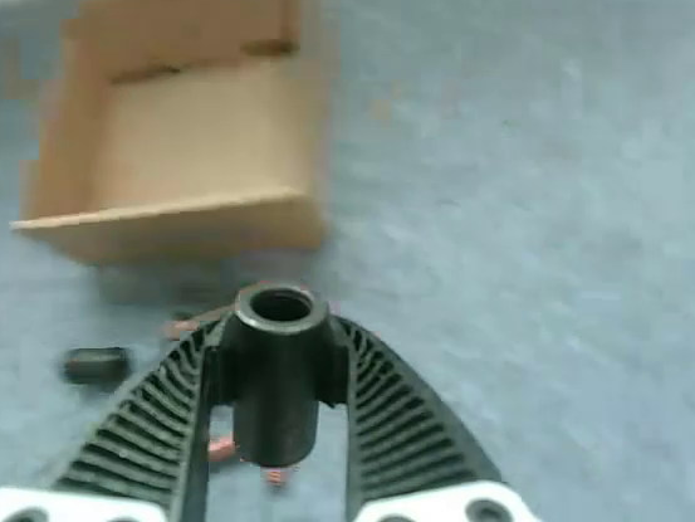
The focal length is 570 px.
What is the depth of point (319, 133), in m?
0.313
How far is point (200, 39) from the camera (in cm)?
34.7
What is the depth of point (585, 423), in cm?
21.6
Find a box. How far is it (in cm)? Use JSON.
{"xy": [181, 126], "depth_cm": 34.5}
